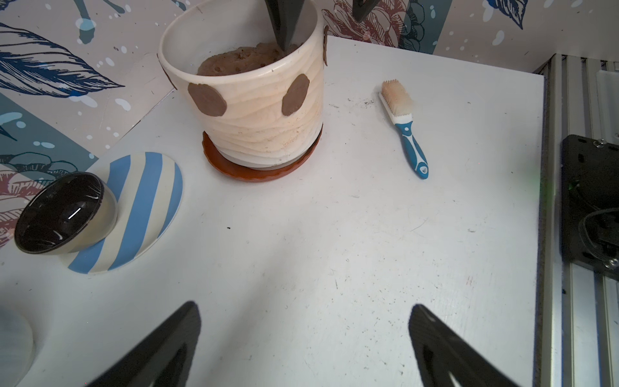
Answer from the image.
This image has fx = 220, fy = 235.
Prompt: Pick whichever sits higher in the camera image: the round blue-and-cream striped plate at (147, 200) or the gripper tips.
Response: the round blue-and-cream striped plate at (147, 200)

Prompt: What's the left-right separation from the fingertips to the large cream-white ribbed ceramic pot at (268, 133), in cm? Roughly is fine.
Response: left 4 cm

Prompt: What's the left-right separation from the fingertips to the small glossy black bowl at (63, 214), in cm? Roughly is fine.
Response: left 36 cm

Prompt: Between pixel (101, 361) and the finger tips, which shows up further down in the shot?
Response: pixel (101, 361)

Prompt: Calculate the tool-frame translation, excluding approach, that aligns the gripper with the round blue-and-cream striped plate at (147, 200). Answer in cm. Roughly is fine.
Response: left 26 cm, then down 9 cm

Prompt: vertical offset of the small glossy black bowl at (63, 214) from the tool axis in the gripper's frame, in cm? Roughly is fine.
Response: down 9 cm

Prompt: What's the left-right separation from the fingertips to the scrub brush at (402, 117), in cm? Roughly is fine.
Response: right 17 cm

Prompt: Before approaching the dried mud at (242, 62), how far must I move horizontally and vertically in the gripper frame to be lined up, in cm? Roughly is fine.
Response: left 9 cm, then up 10 cm

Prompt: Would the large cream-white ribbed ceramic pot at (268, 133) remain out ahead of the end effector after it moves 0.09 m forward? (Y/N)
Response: Y

